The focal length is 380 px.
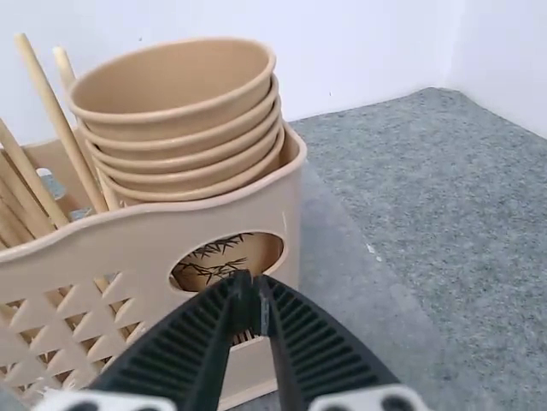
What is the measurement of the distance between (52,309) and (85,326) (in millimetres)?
17

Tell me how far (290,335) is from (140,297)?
8.3cm

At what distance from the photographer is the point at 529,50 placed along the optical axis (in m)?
0.474

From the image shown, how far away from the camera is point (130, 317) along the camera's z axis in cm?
16.1

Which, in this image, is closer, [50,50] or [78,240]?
[78,240]

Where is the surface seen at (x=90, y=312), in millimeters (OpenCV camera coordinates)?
(-75, 42, 152)

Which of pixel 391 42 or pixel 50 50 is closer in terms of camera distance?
pixel 50 50

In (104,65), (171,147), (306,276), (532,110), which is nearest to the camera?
(171,147)

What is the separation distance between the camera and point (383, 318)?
0.896ft

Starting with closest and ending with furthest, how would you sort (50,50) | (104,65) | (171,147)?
(171,147) < (104,65) < (50,50)

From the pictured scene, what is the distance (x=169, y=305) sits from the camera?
16.5cm

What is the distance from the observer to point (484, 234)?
336mm

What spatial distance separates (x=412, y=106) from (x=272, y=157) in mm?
445

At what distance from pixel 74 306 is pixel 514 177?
1.332 feet

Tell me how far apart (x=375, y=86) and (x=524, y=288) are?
358 millimetres

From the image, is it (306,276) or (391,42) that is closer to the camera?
(306,276)

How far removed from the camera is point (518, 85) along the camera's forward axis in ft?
1.650

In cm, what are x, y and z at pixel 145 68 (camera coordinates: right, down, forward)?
(-5.8, -5.9, 16.6)

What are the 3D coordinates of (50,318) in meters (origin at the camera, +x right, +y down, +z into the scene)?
(-0.086, 0.042, 0.145)

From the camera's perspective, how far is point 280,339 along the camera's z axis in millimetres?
97

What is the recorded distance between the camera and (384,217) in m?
0.360

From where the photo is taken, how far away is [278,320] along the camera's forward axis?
103mm

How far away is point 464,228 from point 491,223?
2.6cm
